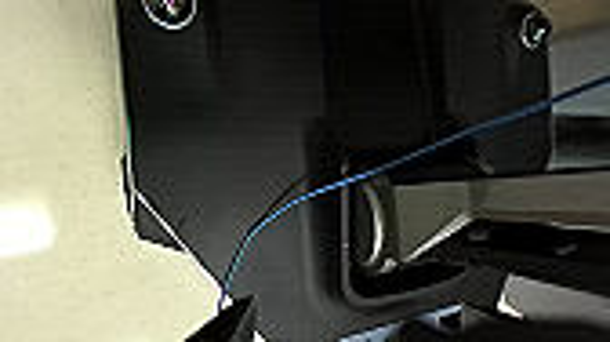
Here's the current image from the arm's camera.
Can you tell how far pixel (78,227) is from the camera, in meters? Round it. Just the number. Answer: 0.60
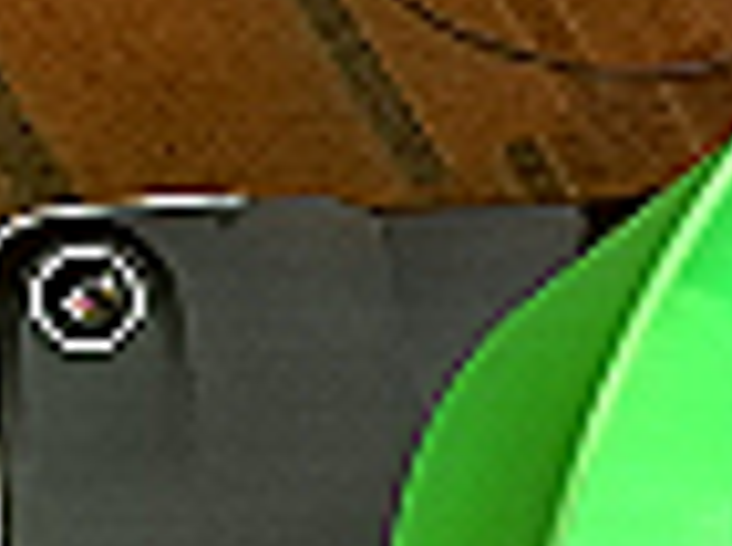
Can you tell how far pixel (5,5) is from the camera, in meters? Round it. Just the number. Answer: 0.79
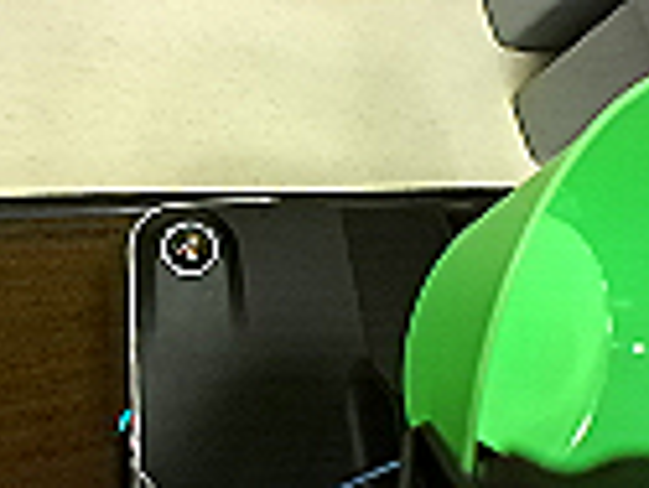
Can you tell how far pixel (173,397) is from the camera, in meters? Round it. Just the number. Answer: 0.44
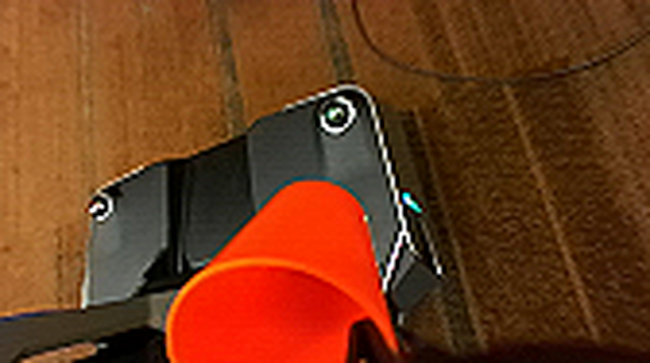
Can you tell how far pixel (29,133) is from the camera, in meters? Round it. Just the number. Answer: 1.37
